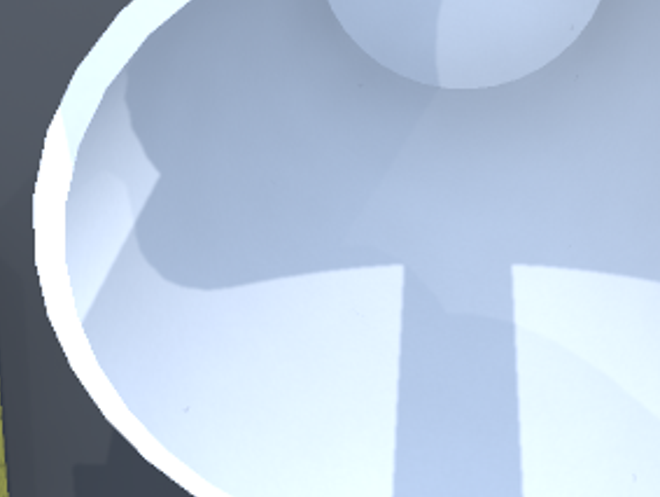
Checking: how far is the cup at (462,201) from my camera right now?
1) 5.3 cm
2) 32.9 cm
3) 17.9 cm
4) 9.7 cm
3)
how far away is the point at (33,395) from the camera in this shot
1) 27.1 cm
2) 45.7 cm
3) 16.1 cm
1)
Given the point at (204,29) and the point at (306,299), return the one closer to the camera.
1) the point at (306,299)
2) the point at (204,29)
2)
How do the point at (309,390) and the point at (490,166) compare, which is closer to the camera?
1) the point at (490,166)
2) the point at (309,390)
2)
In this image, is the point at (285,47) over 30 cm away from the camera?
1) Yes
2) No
2)
